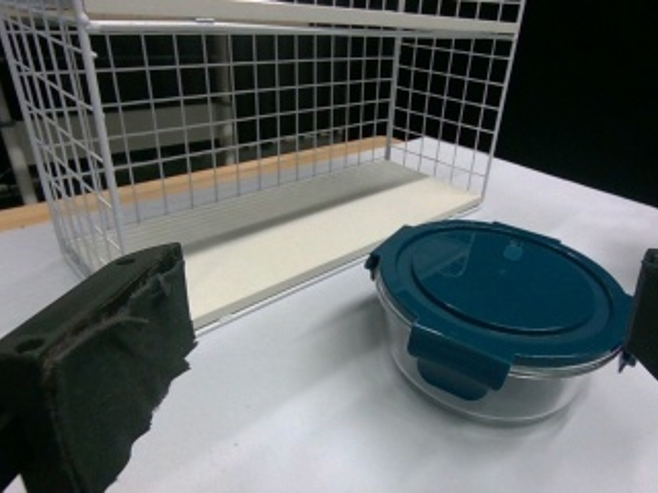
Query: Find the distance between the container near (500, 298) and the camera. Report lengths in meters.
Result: ~0.240 meters
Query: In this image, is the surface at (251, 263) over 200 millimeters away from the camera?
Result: yes
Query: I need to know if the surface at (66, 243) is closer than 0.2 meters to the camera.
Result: no
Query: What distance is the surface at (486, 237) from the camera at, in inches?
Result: ~12.0 inches
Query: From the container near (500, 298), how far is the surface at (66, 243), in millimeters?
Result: ~344 millimeters
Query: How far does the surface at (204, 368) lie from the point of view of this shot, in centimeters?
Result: ~28.1 centimeters
